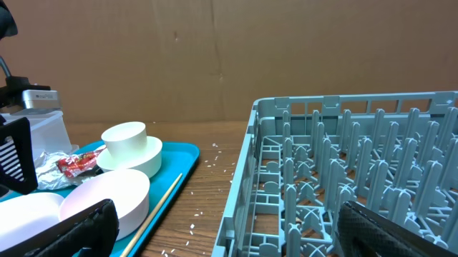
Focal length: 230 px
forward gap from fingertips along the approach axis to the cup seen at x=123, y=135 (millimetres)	288
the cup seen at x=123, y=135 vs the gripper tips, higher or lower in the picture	higher
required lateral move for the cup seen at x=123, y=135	left
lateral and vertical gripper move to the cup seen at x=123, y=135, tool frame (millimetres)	183 to the left, 110 down
